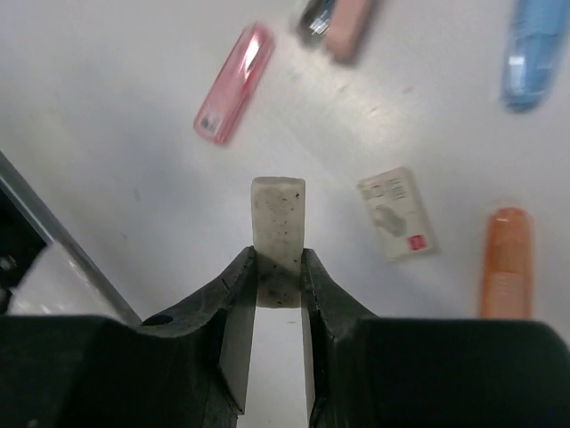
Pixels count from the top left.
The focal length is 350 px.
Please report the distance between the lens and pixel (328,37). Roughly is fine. It's roughly 20 cm from the lens.
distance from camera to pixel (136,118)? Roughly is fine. About 28 cm.
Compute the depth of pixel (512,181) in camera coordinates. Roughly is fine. The camera is 20 cm from pixel (512,181).
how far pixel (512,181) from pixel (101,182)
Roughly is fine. Around 31 cm.
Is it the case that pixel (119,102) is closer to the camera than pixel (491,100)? Nope.
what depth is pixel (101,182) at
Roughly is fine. Somewhere near 30 cm.
